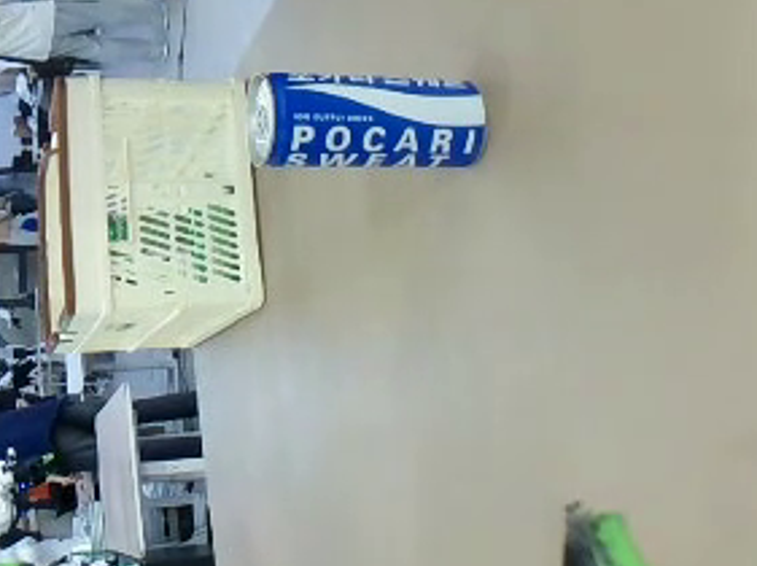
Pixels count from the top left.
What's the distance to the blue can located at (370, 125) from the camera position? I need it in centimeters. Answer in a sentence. From the viewpoint of this photo, the blue can located at (370, 125) is 51.4 cm away.
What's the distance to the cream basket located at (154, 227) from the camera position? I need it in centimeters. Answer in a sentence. From the viewpoint of this photo, the cream basket located at (154, 227) is 94.8 cm away.
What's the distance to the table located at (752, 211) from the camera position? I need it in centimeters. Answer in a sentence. From the viewpoint of this photo, the table located at (752, 211) is 37.1 cm away.
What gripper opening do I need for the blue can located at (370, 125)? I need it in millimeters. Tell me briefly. The blue can located at (370, 125) measures 49 mm across.
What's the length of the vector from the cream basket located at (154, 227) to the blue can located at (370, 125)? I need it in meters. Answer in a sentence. The real-world distance between the cream basket located at (154, 227) and the blue can located at (370, 125) is approximately 0.476 m.
